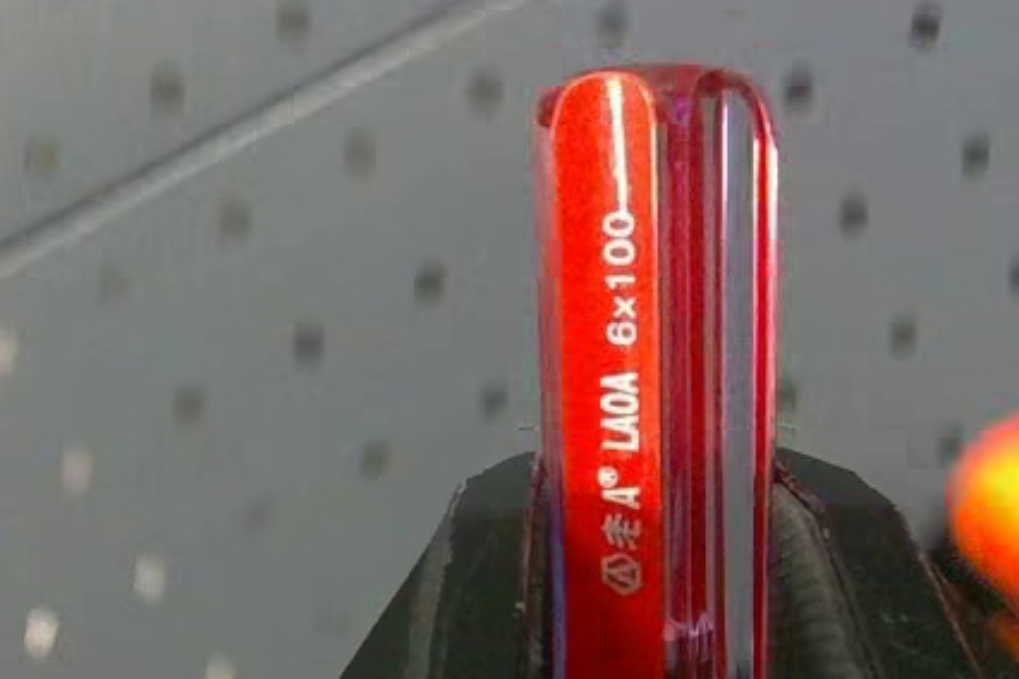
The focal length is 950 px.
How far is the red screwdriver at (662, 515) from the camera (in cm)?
8.3
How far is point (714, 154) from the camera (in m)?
0.08
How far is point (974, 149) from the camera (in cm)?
19.0
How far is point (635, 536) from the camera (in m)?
0.08
